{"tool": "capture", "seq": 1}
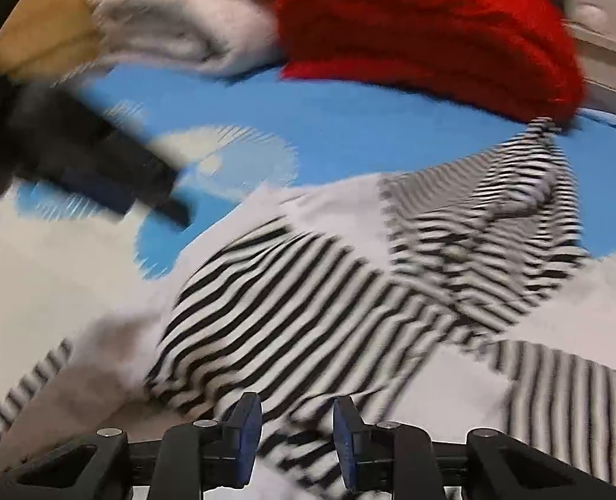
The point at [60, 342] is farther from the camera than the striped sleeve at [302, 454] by 83 millimeters.
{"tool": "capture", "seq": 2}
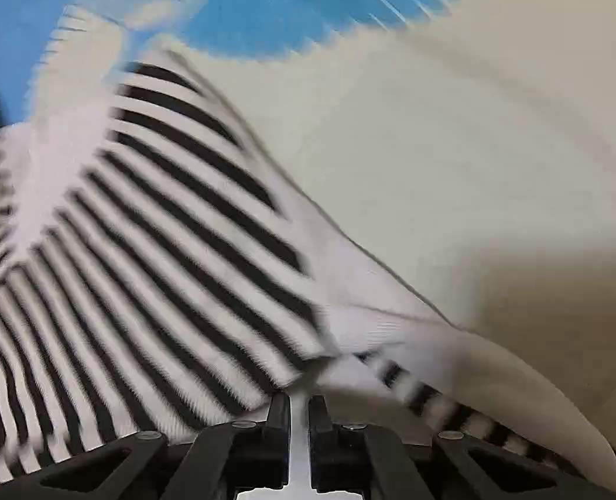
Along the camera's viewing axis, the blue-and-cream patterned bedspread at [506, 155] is 181 millimeters out.
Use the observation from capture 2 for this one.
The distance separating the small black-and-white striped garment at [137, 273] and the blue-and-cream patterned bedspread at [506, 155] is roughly 193 millimeters.
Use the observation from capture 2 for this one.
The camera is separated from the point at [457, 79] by 198 millimeters.
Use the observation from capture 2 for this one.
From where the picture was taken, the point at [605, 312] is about 150 millimeters away.
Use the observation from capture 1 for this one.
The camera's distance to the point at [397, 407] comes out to 263 millimeters.
